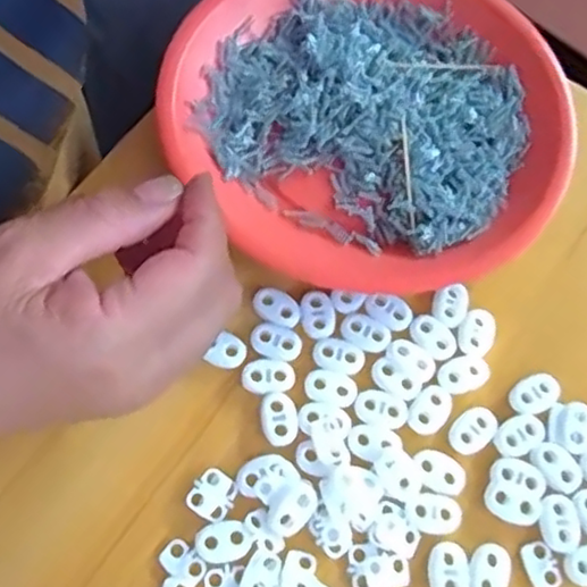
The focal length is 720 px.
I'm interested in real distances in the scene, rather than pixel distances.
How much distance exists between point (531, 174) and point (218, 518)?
212 millimetres

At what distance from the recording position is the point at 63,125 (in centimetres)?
29.6

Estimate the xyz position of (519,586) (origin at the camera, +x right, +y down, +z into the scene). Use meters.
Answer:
(0.089, 0.115, 0.285)

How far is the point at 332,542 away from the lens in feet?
0.925

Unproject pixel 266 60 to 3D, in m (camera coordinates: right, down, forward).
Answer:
(-0.014, -0.120, 0.370)

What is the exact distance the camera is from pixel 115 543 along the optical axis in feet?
0.921

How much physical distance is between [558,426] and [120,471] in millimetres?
185

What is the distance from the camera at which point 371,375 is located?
1.022 feet

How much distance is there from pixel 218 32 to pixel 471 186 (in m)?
0.146

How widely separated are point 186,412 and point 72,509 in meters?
0.060

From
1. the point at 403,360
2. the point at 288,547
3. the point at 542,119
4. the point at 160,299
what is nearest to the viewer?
the point at 160,299

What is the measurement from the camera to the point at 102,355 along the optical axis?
208 millimetres

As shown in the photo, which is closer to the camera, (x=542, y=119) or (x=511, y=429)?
(x=511, y=429)

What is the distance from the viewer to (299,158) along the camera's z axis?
353 millimetres

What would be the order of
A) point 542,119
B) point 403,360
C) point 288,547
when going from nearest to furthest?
point 288,547
point 403,360
point 542,119

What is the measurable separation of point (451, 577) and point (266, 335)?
4.82 inches

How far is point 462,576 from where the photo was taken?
281mm

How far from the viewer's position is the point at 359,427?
0.989 feet

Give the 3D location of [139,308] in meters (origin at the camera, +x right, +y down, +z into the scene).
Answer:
(-0.046, 0.004, 0.213)

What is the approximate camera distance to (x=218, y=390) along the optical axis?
1.008 feet

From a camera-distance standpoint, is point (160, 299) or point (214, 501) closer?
point (160, 299)

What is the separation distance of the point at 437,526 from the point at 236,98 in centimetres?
22.1

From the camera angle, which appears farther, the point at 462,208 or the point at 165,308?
the point at 462,208
